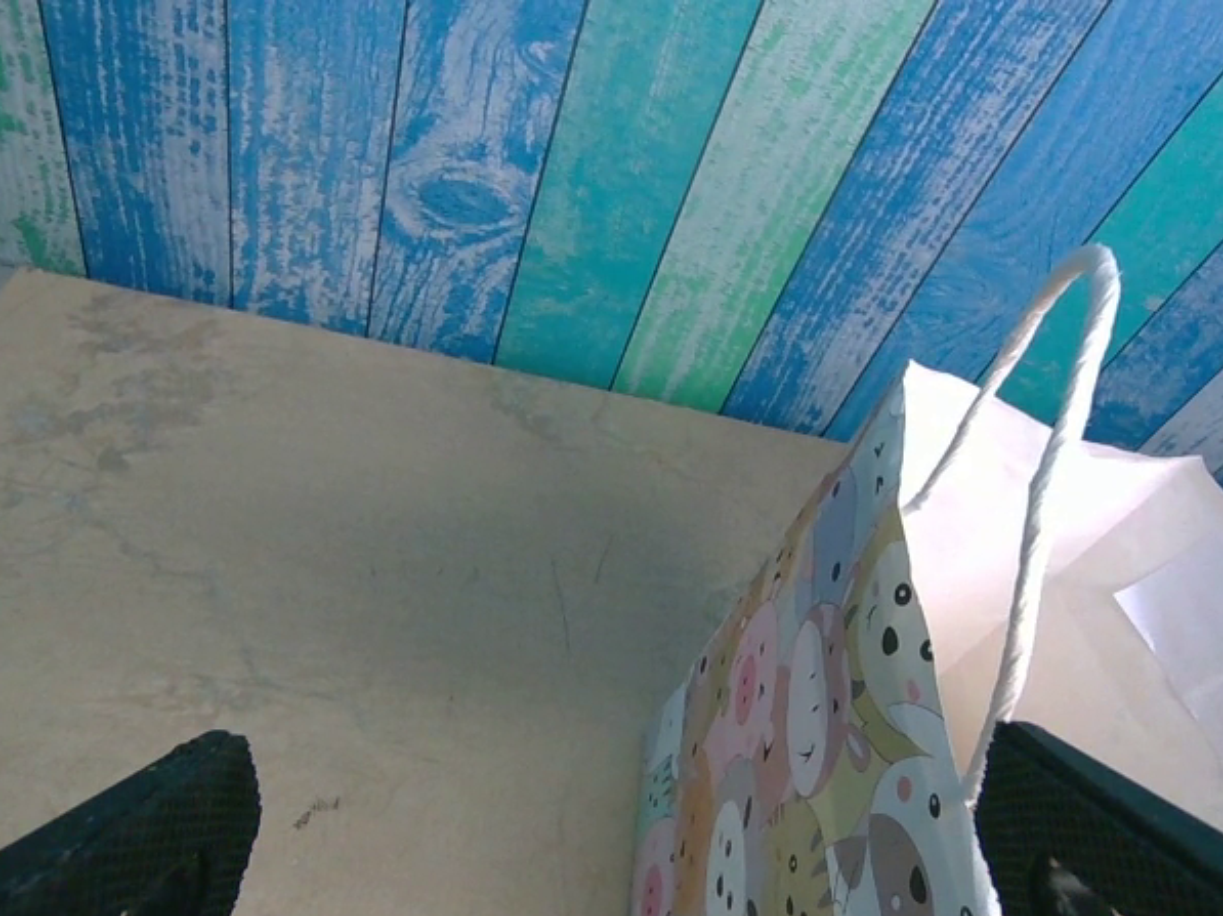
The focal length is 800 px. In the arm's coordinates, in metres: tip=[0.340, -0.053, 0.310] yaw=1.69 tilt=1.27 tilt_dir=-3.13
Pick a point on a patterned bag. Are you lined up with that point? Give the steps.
Patterned bag: pixel (806, 845)
Spot straight below the gripper: below the picture
Error right in the picture: about 0.082 m
Error up in the picture: about 0.036 m
Picture right, in the arm's axes = (cos(yaw), sin(yaw)) = (cos(1.69), sin(1.69)) = (-0.119, 0.993)
Picture up, in the arm's axes = (-sin(yaw), cos(yaw)) = (-0.993, -0.119)
Move = error right * picture right + error up * picture up = 0.082 * (-0.119, 0.993) + 0.036 * (-0.993, -0.119) = (-0.046, 0.077) m
New position = tip + move = (0.340, -0.053) + (-0.046, 0.077) = (0.294, 0.024) m
Length of the move = sqrt((-0.046)^2 + 0.077^2) = 0.090 m
Lined up (within 0.02 m)? 0.090 >= 0.02, so no
